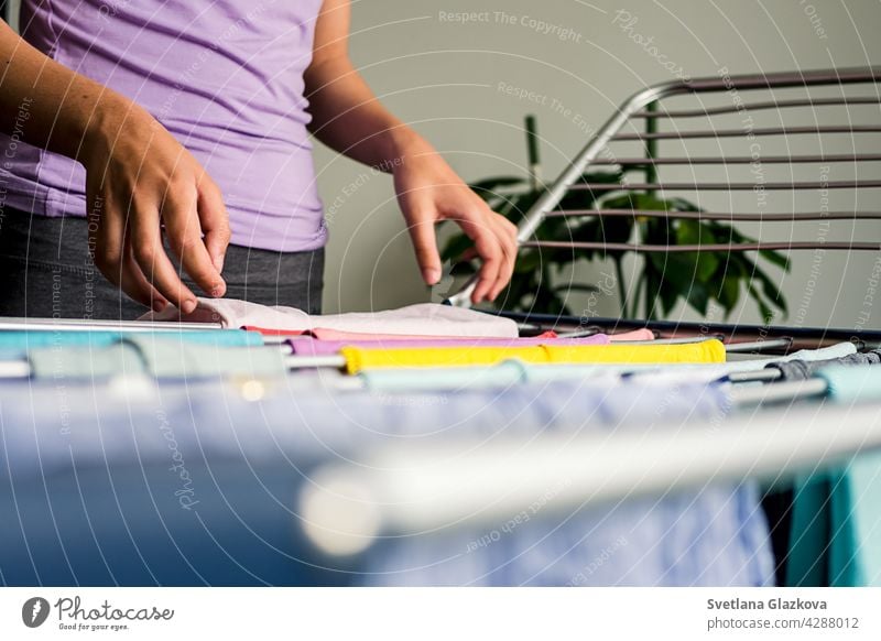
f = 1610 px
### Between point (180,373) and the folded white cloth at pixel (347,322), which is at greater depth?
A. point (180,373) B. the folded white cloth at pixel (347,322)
B. the folded white cloth at pixel (347,322)

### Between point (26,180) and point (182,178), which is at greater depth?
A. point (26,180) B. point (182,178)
A. point (26,180)

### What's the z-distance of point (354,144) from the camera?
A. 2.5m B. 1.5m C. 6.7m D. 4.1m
B. 1.5m

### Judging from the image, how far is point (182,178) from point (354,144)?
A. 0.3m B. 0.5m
B. 0.5m

